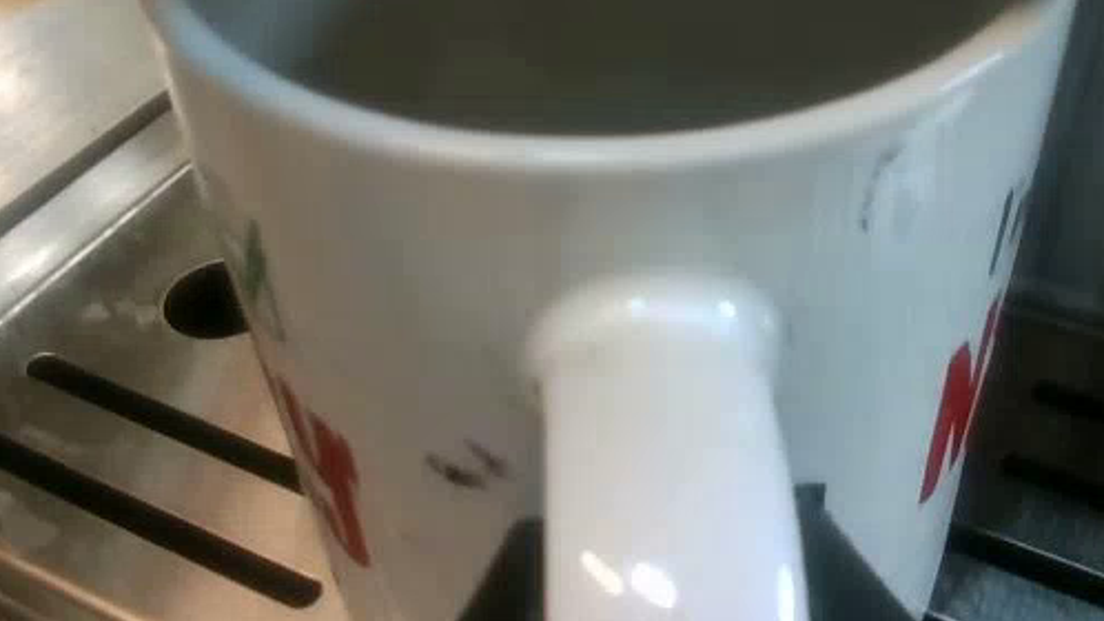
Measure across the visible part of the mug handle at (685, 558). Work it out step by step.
Real size ≈ 1.7 cm
Endpoints: (543, 564), (802, 554)
Size in pixels = √((802 − 543)² + (564 − 554)²) = 259 px
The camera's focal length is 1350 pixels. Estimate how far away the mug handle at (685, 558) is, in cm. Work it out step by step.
Depth = focal length × real size ÷ size in pixels = 1350 × 1.7 ÷ 259 = 8.9 cm
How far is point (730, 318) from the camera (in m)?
0.105
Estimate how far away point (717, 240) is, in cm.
10.5
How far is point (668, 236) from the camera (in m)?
0.103
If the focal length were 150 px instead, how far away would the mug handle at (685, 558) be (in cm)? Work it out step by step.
Depth = focal length × real size ÷ size in pixels = 150 × 1.7 ÷ 259 = 1.0 cm
